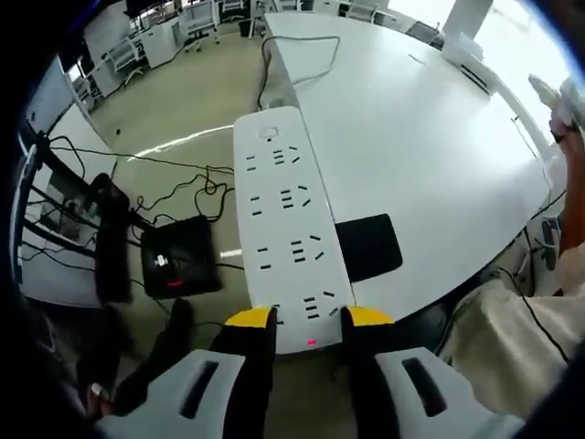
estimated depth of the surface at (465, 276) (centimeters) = 15.5
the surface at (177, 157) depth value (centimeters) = 102.3
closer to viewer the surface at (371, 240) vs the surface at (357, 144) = surface at (371, 240)
